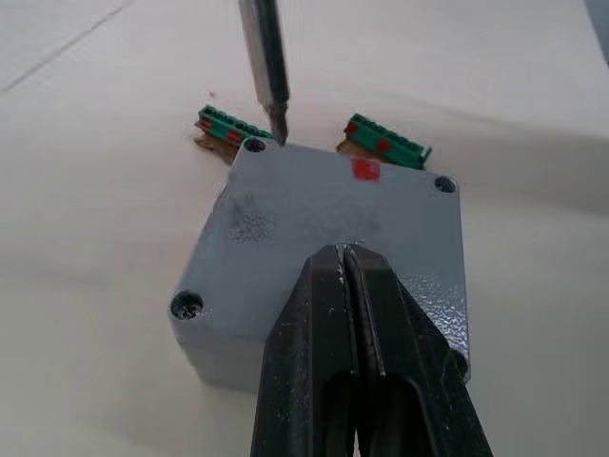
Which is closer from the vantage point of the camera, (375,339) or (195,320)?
(375,339)

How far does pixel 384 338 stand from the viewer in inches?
2.37

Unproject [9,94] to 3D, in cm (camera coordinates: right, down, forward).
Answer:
(-16.2, -7.3, 20.2)

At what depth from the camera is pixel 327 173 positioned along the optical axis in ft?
0.402

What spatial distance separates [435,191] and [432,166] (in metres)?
0.085

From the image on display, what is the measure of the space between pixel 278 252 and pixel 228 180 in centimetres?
3.0

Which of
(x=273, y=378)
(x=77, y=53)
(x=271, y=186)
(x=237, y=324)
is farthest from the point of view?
(x=77, y=53)

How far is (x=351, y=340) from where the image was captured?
0.063 m

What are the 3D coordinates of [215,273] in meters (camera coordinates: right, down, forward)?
(-0.023, 0.012, 0.096)

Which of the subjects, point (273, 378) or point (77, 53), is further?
point (77, 53)

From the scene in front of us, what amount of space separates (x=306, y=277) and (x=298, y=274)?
1.1cm

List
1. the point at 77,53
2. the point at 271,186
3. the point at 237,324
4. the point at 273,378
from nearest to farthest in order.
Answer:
the point at 273,378 < the point at 237,324 < the point at 271,186 < the point at 77,53

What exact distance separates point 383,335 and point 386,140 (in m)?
0.146

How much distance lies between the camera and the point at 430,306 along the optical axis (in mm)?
93

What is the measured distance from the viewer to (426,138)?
0.212m

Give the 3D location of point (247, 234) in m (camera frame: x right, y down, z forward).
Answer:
(-0.016, 0.002, 0.104)

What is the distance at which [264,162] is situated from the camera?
122 mm

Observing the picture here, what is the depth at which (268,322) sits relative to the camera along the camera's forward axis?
0.087 m

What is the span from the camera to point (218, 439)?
0.112 m

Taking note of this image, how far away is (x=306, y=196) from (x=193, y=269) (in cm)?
4.1

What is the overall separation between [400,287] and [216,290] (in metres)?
0.044

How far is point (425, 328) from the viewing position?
2.64 inches
